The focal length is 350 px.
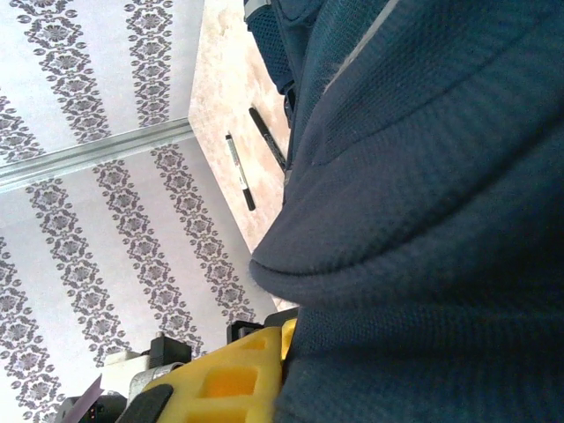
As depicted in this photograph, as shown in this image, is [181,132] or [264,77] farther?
[181,132]

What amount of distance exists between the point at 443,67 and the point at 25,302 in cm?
84.5

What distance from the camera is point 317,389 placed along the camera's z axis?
0.202 feet

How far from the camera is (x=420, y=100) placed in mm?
66

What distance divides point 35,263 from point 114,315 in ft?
0.620

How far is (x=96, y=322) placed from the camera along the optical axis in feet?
2.329

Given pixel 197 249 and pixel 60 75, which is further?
pixel 197 249

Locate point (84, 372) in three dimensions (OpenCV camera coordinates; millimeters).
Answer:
(-393, 312, 681)

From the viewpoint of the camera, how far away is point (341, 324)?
7.4 centimetres

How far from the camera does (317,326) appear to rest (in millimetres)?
78

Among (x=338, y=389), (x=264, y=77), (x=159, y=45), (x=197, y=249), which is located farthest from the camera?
(x=197, y=249)

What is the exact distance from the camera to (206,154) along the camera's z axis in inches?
31.39

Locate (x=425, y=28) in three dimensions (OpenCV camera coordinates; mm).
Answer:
(27, -35, 65)

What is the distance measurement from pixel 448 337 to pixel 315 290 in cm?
2.6

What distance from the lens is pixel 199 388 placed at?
2.49 inches

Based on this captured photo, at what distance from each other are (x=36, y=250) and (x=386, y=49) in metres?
0.838

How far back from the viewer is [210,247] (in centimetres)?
82.3

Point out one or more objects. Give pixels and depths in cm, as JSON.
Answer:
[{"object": "pen", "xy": [238, 172], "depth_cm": 64.0}, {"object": "patterned wall", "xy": [97, 220], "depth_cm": 76.2}]
